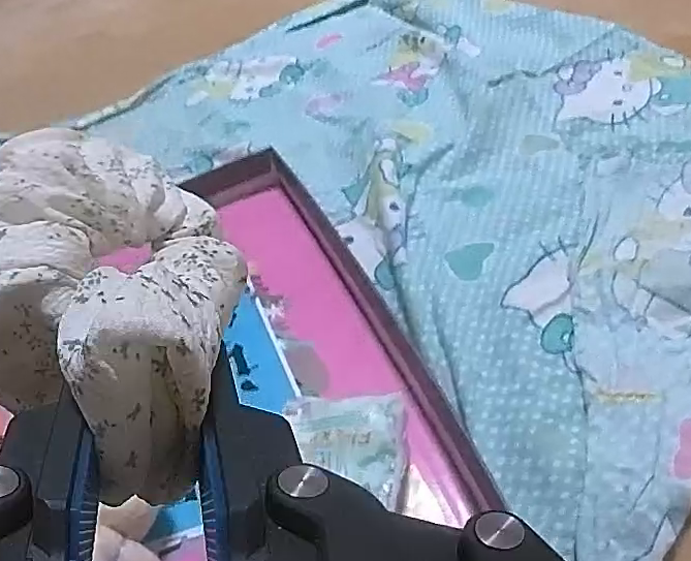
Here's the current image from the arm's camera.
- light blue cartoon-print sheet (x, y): (580, 229)
